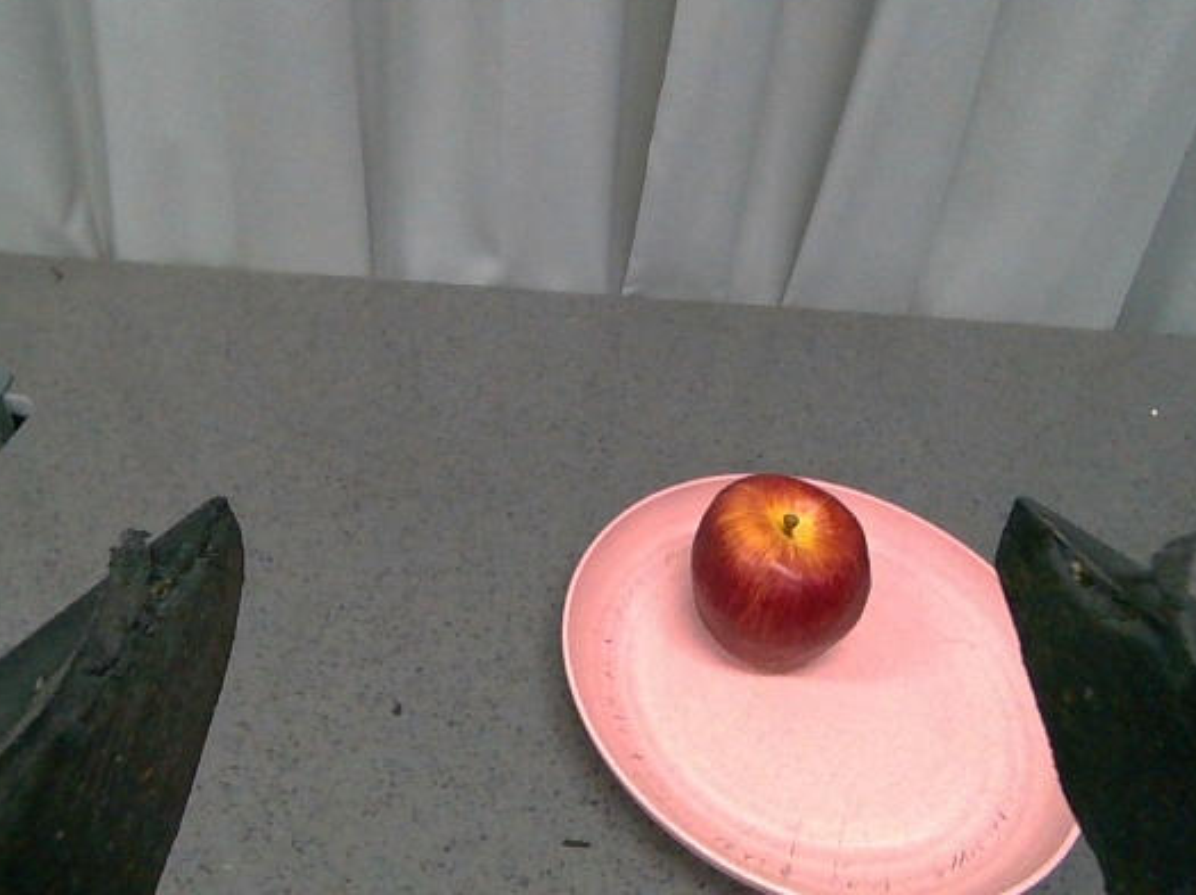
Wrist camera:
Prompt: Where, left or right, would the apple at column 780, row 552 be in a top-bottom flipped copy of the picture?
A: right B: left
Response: A

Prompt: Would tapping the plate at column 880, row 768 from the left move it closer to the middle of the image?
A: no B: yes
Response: A

